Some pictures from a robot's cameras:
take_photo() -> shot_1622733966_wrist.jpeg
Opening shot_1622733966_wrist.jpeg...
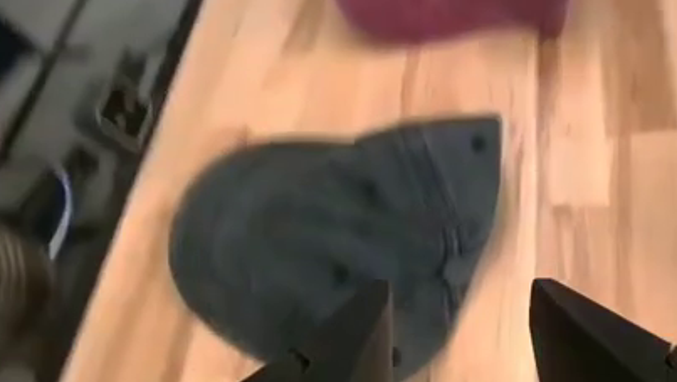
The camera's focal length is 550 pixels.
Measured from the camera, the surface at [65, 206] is 165.4 centimetres away.
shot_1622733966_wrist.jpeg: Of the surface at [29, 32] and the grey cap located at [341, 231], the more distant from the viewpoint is the surface at [29, 32].
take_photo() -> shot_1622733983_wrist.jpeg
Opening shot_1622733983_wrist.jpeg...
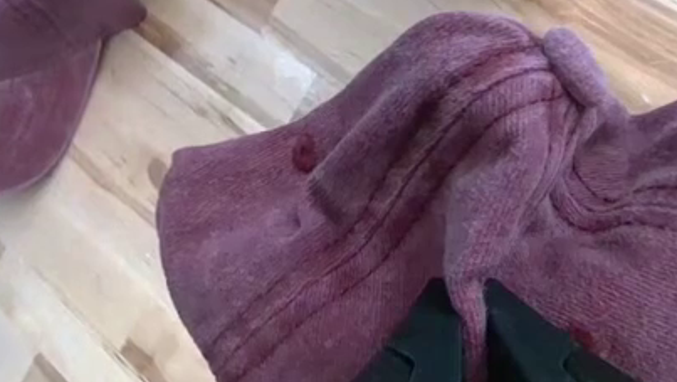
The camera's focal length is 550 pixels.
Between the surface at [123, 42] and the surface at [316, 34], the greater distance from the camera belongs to the surface at [123, 42].
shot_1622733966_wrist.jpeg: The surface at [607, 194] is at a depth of 30.6 centimetres.
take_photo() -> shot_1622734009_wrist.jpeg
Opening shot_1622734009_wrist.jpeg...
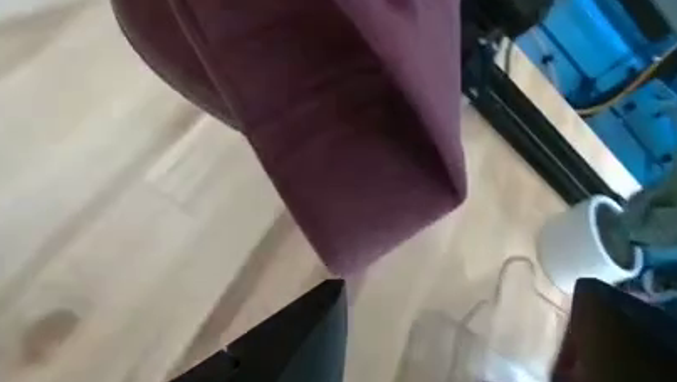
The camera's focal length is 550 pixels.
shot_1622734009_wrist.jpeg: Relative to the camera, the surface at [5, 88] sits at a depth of 35.3 centimetres.
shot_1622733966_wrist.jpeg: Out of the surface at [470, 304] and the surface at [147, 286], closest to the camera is the surface at [470, 304].
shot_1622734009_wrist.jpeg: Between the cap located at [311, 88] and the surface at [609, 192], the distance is 70.5 centimetres.
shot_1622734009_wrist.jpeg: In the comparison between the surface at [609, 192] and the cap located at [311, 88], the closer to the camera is the cap located at [311, 88].
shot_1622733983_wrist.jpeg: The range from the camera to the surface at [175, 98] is 36.7 centimetres.
